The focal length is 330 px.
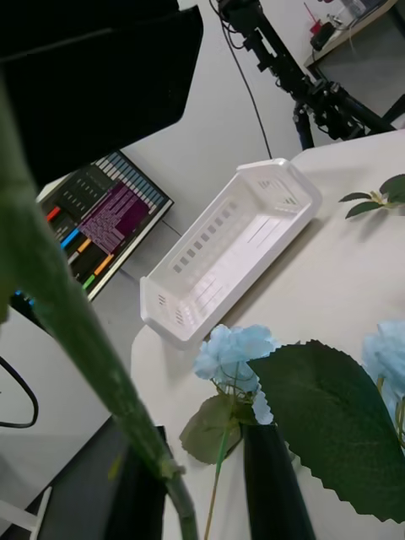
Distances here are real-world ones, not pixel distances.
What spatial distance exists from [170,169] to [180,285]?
1.60 metres

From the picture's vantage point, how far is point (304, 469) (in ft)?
0.97

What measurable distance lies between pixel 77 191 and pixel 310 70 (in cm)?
177.5

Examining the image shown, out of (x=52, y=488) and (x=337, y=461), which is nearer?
(x=337, y=461)

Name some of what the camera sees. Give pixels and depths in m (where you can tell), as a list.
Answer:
- green stem (93,354)
- monitor (102,219): 1.992 m
- tripod (295,75): 0.888 m

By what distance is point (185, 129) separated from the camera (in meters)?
2.20

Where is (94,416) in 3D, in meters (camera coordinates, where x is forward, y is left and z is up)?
(2.623, 0.821, -1.156)

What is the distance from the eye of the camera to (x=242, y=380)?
1.211 feet

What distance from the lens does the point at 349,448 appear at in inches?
6.04

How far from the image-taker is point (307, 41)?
87.29 inches

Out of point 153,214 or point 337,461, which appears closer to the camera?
point 337,461

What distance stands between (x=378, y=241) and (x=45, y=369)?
2518 millimetres

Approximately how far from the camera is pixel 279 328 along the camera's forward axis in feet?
1.51

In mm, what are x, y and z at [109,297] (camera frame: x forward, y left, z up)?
(2379, 637, -188)

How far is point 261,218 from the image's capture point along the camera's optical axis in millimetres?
771

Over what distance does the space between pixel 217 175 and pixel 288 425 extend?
90.12 inches

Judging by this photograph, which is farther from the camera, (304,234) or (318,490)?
(304,234)

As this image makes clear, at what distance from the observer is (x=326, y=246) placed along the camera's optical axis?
50.5 centimetres
